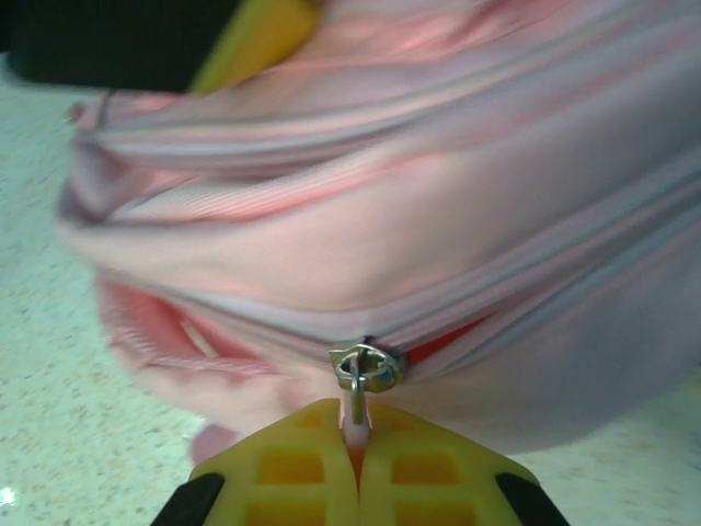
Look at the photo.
The surface at (606, 430) has a depth from the camera of 6.5 in.
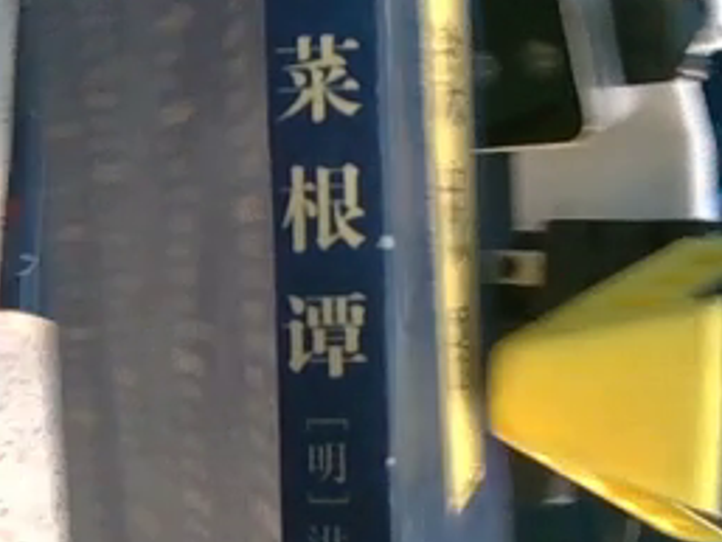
The surface at (602, 402) has a depth from the camera of 6.8 in.
